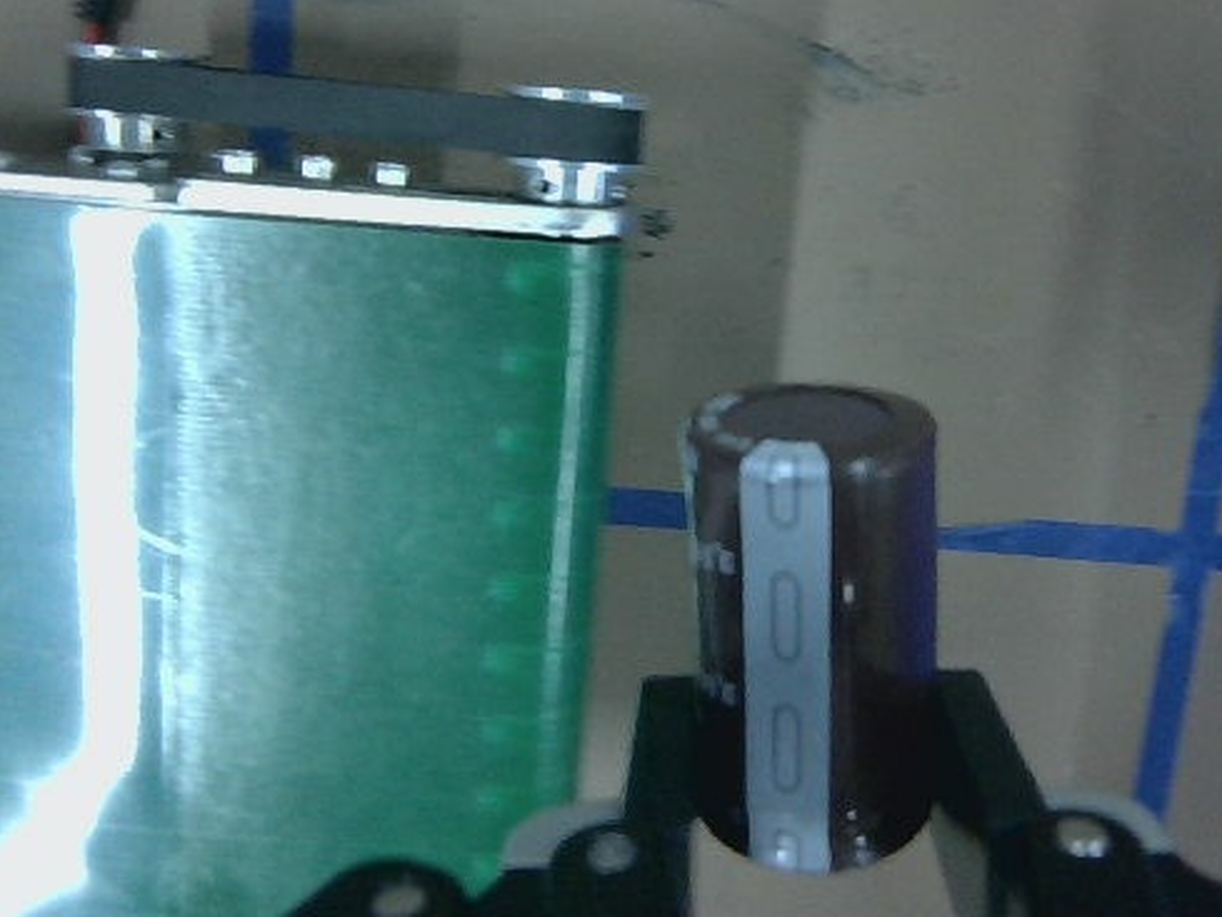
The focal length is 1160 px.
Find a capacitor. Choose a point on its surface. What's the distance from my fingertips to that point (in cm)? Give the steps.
Where the fingertips would meet: at (810, 744), depth ≈ 16.0 cm
Capacitor: at (808, 478), depth ≈ 12.9 cm
Ahead = object depth − fingertip depth = 12.9 − 16.0 = -3.1 cm
Right of the fingertips ≈ -0.2 cm
Down from the fingertips ≈ -4.1 cm
Total distance = √(ahead² + right² + down²) = √((-3.1)² + (-0.2)² + (-4.1)²) = 5.1 cm
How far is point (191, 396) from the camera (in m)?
0.221
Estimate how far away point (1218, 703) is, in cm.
30.4
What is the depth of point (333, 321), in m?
0.217
